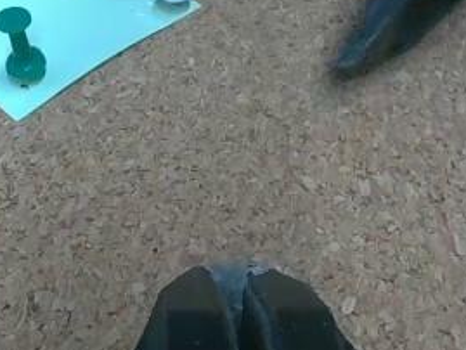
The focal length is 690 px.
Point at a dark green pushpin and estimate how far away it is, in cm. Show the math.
Position in the image: (26, 63)
Edges: (7, 8), (31, 82)
Span in the image = √((31 − 7)² + (82 − 8)²) = 78 px
Actual span ≈ 1.5 cm
Depth = focal length × actual span ÷ span in the image = 690 × 1.5 ÷ 78 = 13.3 cm
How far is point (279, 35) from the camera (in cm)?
14.3
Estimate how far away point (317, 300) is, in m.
0.088
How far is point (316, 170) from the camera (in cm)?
12.0
